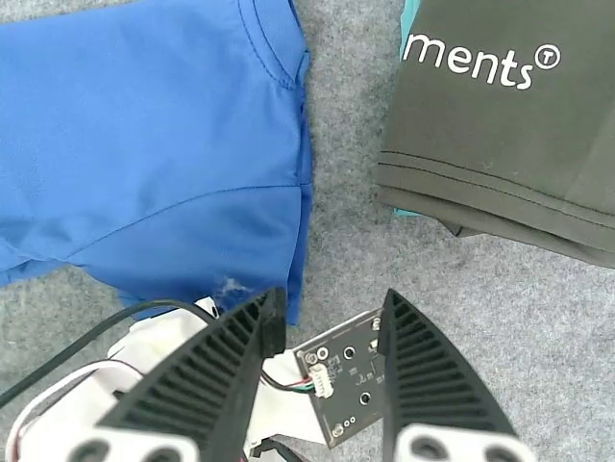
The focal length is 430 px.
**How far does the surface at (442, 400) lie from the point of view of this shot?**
8.7 centimetres

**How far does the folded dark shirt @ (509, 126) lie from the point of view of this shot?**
21.8 centimetres

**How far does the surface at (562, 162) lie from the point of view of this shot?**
21.4 centimetres

